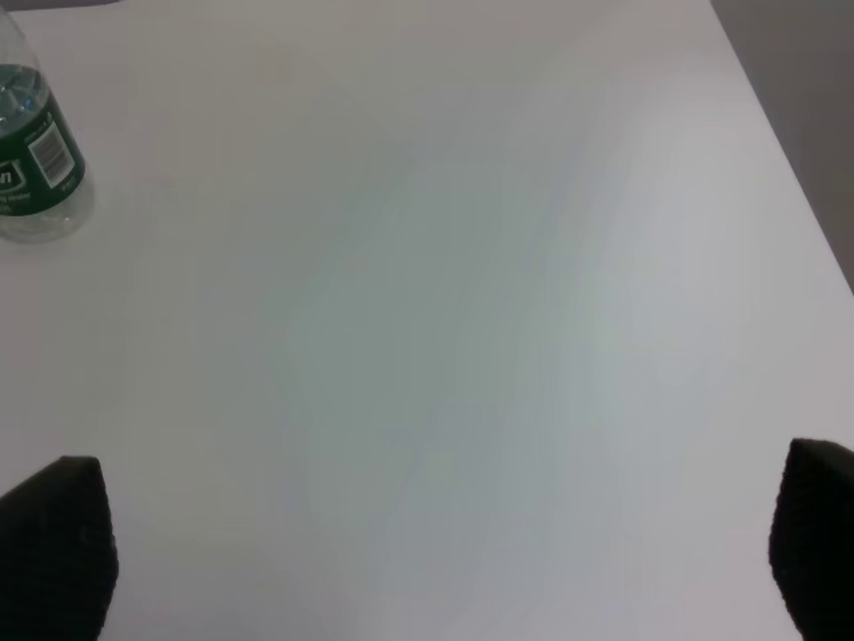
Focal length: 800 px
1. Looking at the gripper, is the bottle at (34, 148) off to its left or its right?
left
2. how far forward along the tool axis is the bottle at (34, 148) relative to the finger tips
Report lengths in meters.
0.285 meters
